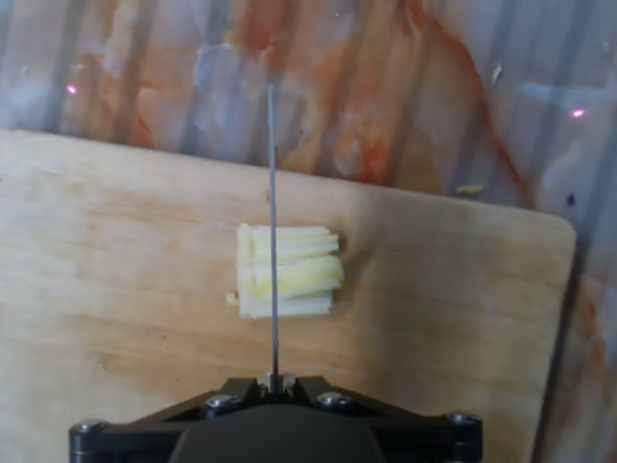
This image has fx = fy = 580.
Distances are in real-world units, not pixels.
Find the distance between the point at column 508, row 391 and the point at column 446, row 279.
Approximately 74 millimetres.
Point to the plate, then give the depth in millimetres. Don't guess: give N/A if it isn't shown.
N/A
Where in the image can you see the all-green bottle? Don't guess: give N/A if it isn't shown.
N/A
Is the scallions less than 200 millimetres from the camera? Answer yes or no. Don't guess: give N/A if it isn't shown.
No
